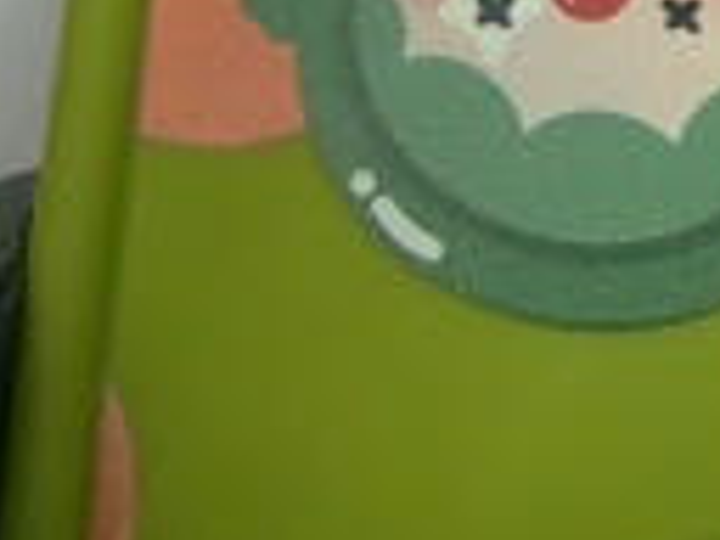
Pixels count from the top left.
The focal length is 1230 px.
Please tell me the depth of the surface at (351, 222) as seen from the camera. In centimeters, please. 7.5 cm or so.
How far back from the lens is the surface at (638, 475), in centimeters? Around 7.1 cm.
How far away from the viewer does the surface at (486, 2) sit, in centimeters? The surface at (486, 2) sits about 7.7 cm away.
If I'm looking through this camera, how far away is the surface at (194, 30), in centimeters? It's 7.9 cm away.
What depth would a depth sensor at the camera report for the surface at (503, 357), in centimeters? The surface at (503, 357) sits about 7.3 cm away.
